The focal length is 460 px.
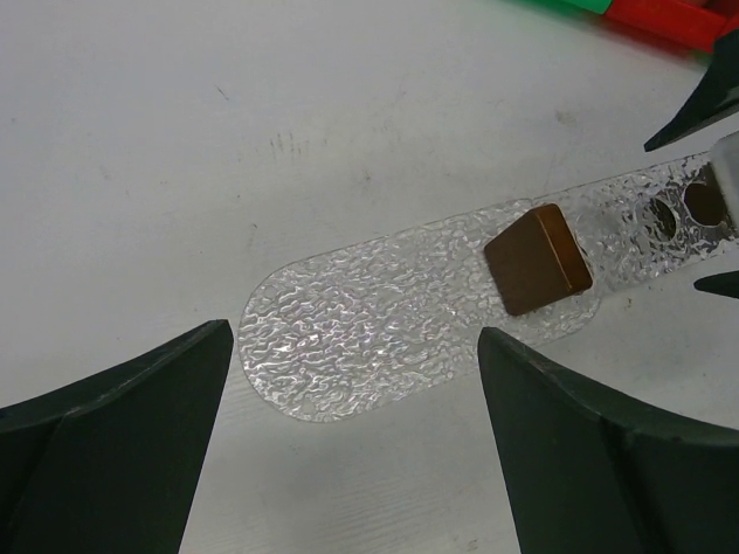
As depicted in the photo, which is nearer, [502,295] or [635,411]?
[635,411]

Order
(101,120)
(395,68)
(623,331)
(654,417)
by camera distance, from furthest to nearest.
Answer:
(395,68), (623,331), (101,120), (654,417)

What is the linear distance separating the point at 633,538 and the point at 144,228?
335 mm

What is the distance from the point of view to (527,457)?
4.03 inches

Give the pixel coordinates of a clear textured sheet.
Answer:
(382, 313)

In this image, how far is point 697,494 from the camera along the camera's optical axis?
52mm

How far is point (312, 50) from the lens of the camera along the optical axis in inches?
15.19

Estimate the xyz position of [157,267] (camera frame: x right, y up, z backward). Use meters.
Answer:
(-0.148, 0.007, -0.320)

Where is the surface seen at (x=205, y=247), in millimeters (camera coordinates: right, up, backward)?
(-118, 21, -329)

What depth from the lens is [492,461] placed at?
12.73 inches

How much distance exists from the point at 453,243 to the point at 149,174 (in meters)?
0.234

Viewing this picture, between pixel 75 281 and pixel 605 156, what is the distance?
43.6 cm

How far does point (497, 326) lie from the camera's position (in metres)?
0.349

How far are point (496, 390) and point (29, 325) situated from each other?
308 mm

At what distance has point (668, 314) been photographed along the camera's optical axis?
14.83 inches

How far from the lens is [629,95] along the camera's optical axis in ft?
1.415

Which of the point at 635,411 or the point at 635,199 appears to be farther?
the point at 635,199

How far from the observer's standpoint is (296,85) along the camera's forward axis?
1.229 ft
